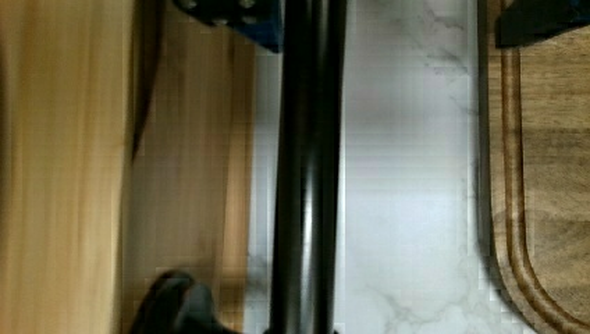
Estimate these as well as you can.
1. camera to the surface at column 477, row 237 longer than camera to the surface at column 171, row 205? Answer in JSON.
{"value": true}
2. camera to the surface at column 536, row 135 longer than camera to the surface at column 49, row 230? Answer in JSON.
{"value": true}
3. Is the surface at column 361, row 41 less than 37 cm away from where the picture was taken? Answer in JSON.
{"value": true}
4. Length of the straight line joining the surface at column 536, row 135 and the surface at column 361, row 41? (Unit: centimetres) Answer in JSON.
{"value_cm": 9.8}
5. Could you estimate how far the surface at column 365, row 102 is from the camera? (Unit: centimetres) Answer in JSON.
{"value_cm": 22.7}
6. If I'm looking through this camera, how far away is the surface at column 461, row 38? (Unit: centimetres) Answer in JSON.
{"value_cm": 22.1}
